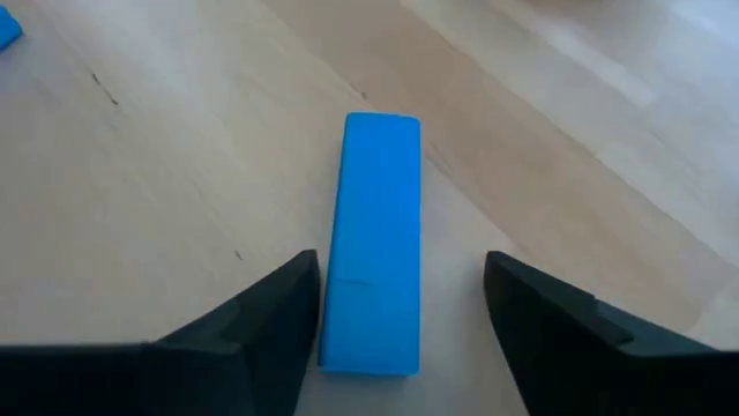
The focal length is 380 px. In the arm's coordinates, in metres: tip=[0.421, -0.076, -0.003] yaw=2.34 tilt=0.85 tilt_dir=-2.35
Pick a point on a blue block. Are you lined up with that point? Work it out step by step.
Blue block: at (371, 340)
Spot straight below the gripper: (404, 269)
Error right in the image ≈ -0.010 m
Error up in the image ≈ -0.021 m
Image right, in the arm's axes = (cos(yaw), sin(yaw)) = (cos(2.34), sin(2.34)) = (-0.696, 0.718)
Image up, in the arm's axes = (-sin(yaw), cos(yaw)) = (-0.718, -0.696)
Move = error right × image right + error up × image up = -0.010 × (-0.696, 0.718) + (-0.021) × (-0.718, -0.696) = (0.022, 0.007) m
Target = tip + move = (0.421, -0.076) + (0.022, 0.007) = (0.443, -0.069) m
Distance to move = √(0.022² + 0.007²) = 0.023 m
Lined up (within 0.02 m)? 0.023 ≥ 0.02, so no
